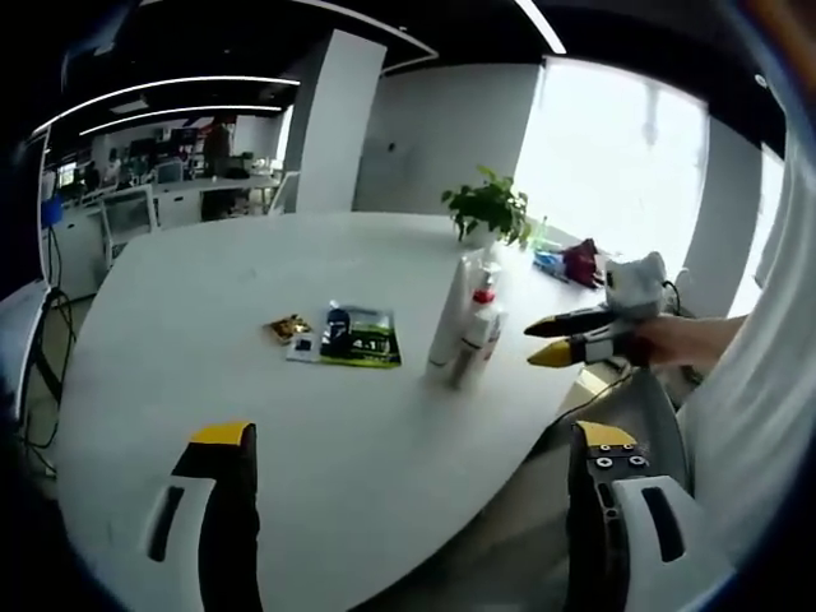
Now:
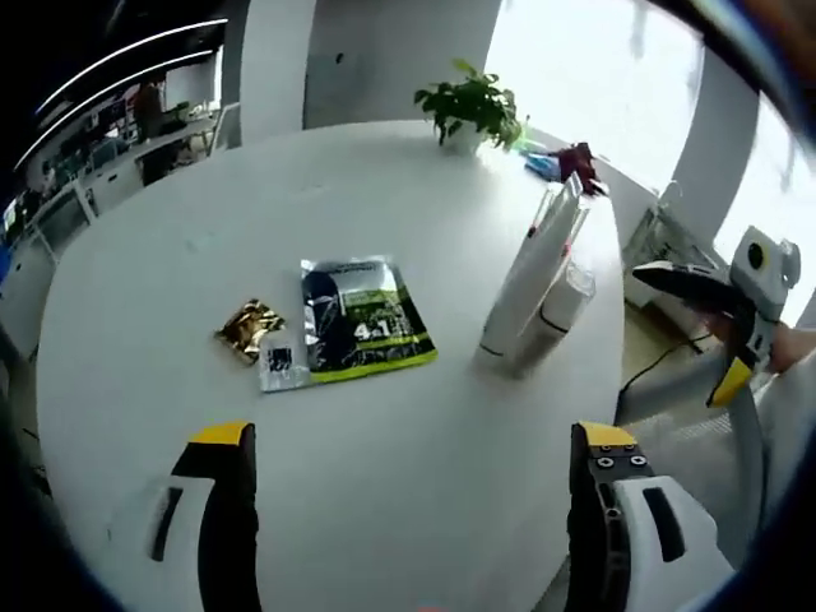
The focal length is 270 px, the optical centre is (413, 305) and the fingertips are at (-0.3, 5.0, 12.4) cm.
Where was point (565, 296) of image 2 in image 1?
[475, 323]
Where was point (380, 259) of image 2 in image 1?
[383, 310]
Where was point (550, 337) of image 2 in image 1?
[468, 352]
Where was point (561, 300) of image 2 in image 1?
[473, 325]
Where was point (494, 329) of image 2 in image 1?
[434, 345]
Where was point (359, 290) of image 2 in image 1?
[363, 323]
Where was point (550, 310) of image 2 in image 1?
[467, 334]
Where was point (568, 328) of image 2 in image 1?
[479, 345]
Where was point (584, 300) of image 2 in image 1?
[489, 325]
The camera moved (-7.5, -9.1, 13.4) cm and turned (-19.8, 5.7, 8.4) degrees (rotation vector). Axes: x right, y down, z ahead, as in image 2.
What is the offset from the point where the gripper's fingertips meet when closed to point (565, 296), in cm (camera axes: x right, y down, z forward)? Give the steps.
Match in image 1: (475, 323)
Lens distortion: too large to triangulate
Depth by eye ≈ 17.6 cm
Right of the camera ≈ 11.1 cm
Down from the camera ≈ -0.7 cm
Offset = (right, down, depth) − fingertips = (11.1, -0.7, 17.6) − (-0.3, 5.0, 12.4) = (11.4, -5.7, 5.2) cm
Would closing now pinch that exact spot? no
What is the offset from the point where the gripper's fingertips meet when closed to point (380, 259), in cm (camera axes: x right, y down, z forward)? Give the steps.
Match in image 1: (383, 310)
Lens distortion: small
Without the rotation = (383, 310) rotated by (19.8, -5.7, -8.4) degrees = (347, 220)
Parallax in y = 220 − 259 = -39 px
Pixels from centre = 220 − 305 = -85 px
Depth = (focal length × move down − pixels from centre × move ahead) ÷ parallax = (270 × (-9.1) − (-85) × 13.4) ÷ (-39) = (-2457 − (-1139)) ÷ (-39) = -1318 ÷ (-39) = 33.8 cm
Right of the camera ≈ -4.2 cm
Down from the camera ≈ -5.9 cm
Offset = (right, down, depth) − fingertips = (-4.2, -5.9, 33.8) − (-0.3, 5.0, 12.4) = (-3.9, -10.9, 21.4) cm
Would closing now pinch that exact spot? no
